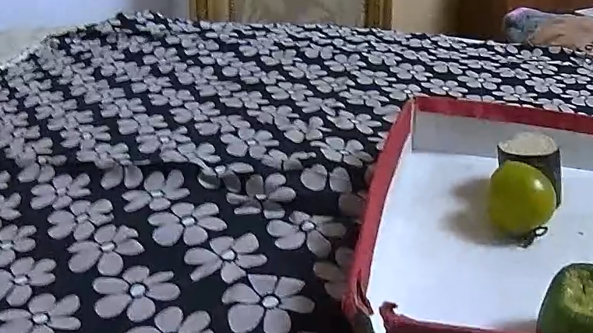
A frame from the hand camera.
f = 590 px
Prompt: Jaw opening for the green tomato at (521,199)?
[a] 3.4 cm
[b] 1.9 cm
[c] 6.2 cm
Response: a

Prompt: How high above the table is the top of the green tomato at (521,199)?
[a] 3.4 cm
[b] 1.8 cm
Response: a

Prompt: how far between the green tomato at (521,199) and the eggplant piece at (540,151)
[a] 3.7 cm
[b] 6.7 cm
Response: a

